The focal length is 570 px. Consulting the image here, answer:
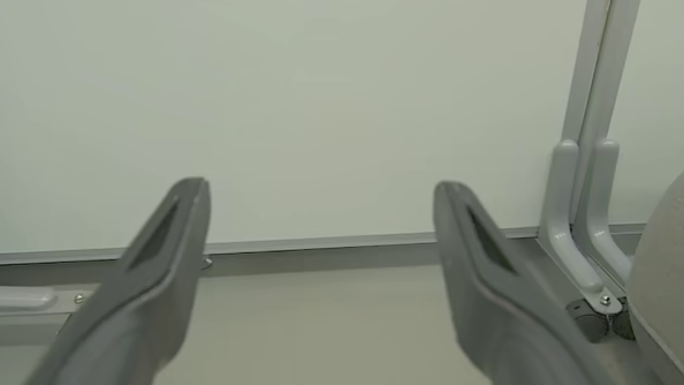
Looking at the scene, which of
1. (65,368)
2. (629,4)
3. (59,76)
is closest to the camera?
(65,368)

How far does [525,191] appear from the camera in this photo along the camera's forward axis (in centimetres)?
94.9

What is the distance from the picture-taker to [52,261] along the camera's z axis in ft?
2.90

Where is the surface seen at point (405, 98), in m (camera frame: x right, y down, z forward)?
(0.095, -0.140, 0.841)

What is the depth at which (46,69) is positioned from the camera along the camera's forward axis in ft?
2.42

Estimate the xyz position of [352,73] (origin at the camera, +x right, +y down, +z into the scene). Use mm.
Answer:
(16, -173, 809)

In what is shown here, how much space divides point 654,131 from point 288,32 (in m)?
0.61

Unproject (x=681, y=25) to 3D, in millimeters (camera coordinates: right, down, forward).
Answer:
(503, -248, 850)

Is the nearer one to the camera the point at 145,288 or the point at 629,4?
the point at 145,288

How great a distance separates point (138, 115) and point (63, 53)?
12.9cm

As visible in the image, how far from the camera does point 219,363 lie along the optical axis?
2.593ft

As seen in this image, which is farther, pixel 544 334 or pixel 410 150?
pixel 410 150

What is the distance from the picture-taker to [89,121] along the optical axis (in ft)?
2.56

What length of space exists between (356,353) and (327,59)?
420mm

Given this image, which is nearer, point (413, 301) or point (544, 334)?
point (544, 334)

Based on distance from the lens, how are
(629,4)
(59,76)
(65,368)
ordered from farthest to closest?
(629,4)
(59,76)
(65,368)

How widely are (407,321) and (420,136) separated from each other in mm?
282

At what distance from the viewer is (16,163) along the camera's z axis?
31.26 inches

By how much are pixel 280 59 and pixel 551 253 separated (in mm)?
533

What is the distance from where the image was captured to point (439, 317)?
2.908 ft

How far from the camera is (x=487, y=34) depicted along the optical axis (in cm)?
81.4

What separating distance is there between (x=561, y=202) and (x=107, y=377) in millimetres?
959

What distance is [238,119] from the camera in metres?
0.81
